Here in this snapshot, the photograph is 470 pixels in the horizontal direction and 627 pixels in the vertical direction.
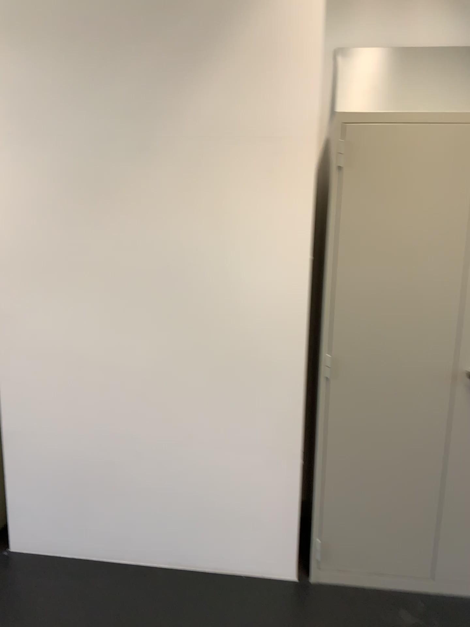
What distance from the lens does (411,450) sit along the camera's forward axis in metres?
2.06

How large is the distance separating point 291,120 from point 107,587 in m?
2.00

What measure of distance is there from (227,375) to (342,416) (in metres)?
0.48

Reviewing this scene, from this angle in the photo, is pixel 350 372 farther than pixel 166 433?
No

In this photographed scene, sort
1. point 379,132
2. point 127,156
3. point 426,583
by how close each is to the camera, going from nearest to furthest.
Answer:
point 379,132
point 127,156
point 426,583

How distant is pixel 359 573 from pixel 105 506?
3.68 feet

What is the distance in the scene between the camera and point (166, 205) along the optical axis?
79.4 inches

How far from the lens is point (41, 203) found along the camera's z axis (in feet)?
6.80

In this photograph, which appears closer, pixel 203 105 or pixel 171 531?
pixel 203 105

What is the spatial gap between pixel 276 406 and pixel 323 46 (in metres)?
1.38

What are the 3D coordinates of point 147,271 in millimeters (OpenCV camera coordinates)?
(-346, -138, 2076)

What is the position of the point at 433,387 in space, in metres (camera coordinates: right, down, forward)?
(0.76, 0.31, 2.00)

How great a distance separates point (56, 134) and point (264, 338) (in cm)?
113

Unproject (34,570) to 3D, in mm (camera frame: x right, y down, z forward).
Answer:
(-859, 1135, 2248)

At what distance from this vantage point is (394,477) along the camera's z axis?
2092 millimetres

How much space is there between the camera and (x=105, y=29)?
1.92m

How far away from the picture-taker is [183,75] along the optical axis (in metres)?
1.92

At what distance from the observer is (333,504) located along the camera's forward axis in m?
2.14

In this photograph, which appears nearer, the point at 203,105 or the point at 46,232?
the point at 203,105

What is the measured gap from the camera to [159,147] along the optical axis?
6.49 feet

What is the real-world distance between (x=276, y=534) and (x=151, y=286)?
117cm

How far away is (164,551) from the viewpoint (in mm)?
2297

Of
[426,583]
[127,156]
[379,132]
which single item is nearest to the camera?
[379,132]
